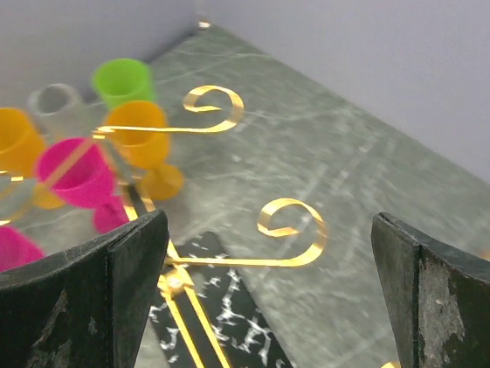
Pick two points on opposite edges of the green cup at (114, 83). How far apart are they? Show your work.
Actual size ~ 8.7 cm
Edge pixels: (94, 87), (151, 77)
Apparent size = sqrt((151 - 94)**2 + (87 - 77)**2) = 58 px
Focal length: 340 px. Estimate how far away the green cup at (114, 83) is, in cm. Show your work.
Distance from the camera = focal length * actual size / apparent size = 340 * 8.7 / 58 = 51.0 cm
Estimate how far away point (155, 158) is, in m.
0.51
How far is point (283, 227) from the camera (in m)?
0.59
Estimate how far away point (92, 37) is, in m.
0.67
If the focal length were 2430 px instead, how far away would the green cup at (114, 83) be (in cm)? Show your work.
Distance from the camera = focal length * actual size / apparent size = 2430 * 8.7 / 58 = 364.5 cm
